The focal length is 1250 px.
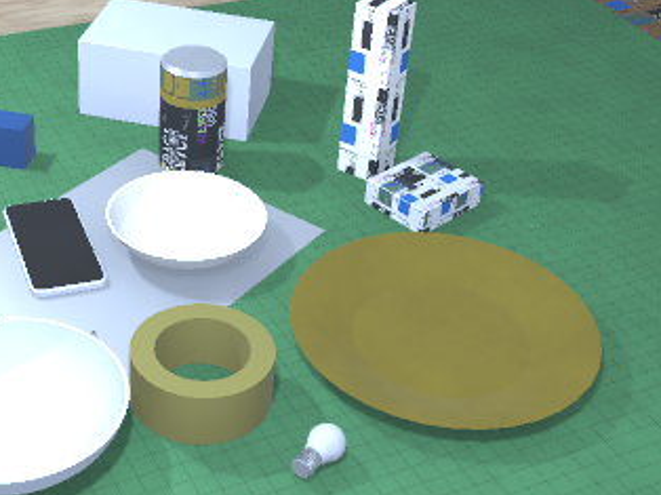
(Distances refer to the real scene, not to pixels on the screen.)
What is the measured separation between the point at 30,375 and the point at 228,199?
299 millimetres

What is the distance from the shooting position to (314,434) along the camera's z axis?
37.04 inches

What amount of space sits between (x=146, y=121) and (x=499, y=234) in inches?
15.74

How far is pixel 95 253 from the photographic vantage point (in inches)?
44.41

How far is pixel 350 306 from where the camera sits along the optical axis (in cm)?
110.5

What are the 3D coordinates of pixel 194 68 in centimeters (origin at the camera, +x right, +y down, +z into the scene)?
(-13.1, -17.3, 119.6)

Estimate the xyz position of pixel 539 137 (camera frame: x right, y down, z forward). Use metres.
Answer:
(0.232, -0.122, 1.398)

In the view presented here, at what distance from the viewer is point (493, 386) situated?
103.9 cm

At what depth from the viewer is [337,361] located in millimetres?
1031

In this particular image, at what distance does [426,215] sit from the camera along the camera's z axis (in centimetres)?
120.5

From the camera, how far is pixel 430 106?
143.5cm

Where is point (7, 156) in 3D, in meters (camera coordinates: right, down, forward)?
(-0.326, -0.091, 1.241)

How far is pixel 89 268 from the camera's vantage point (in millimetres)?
1109

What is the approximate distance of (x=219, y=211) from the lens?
3.928ft
